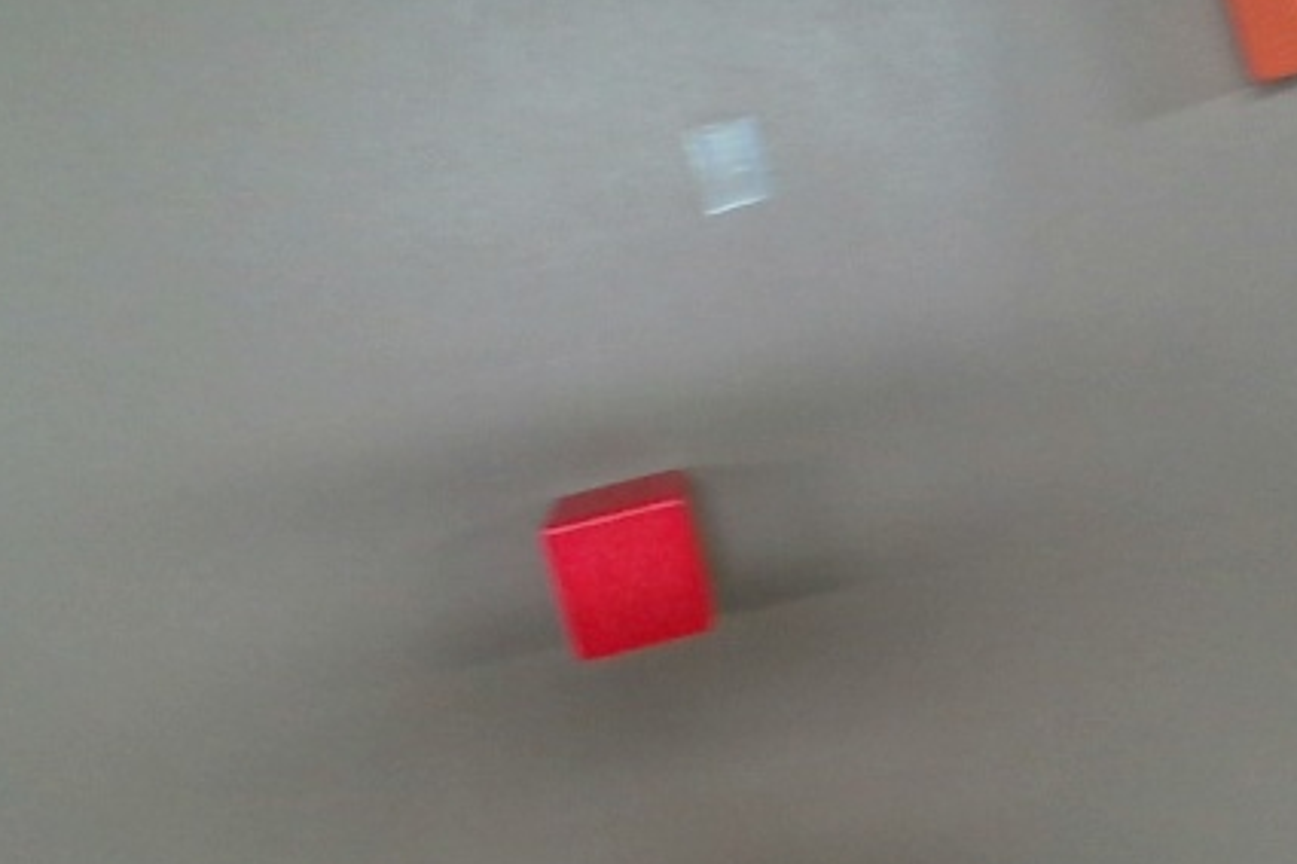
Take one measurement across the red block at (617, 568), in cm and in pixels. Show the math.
Physical size ≈ 5.2 cm
Edge pixels: (552, 583), (701, 549)
Size in pixels = √((701 − 552)² + (583 − 549)²) = 153 px
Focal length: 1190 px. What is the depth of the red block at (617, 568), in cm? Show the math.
Depth = focal length × physical size / size in pixels = 1190 × 5.2 / 153 = 40.4 cm
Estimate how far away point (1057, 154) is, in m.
0.42
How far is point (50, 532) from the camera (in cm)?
44.0
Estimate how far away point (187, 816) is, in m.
0.46
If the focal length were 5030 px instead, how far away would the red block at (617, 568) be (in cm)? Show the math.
Depth = focal length × physical size / size in pixels = 5030 × 5.2 / 153 = 171.0 cm
